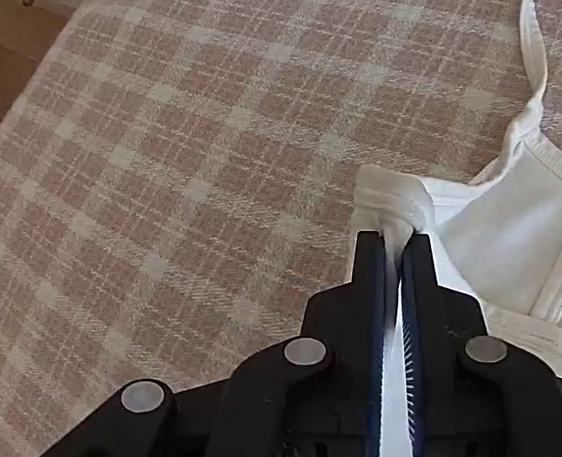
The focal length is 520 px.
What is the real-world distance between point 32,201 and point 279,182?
0.14 metres

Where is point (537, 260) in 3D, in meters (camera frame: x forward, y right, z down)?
(0.169, 0.089, 0.014)

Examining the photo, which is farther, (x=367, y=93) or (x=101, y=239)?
(x=101, y=239)

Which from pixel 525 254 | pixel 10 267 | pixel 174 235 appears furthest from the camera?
pixel 10 267

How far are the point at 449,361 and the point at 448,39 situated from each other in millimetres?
169

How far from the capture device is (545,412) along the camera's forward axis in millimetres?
65

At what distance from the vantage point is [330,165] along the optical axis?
0.680ft

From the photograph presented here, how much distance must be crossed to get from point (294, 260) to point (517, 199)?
0.285 ft

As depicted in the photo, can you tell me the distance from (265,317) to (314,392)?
0.12 m

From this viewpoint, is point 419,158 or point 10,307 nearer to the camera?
point 419,158

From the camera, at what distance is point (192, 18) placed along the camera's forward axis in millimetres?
258

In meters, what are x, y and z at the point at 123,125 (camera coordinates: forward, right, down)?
(0.250, -0.080, -0.048)

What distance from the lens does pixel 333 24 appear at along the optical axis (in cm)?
22.8

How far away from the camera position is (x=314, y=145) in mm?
212

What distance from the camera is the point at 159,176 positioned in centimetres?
23.2

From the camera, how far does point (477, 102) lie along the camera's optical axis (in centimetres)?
19.4

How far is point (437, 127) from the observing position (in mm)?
196

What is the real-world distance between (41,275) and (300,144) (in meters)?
0.14

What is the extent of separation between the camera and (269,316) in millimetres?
196

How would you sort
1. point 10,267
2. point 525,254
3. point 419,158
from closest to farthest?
point 525,254 < point 419,158 < point 10,267

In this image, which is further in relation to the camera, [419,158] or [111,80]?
[111,80]

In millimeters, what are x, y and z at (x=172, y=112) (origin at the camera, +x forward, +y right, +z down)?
(242, -53, -54)

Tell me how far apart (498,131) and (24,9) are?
100.0cm
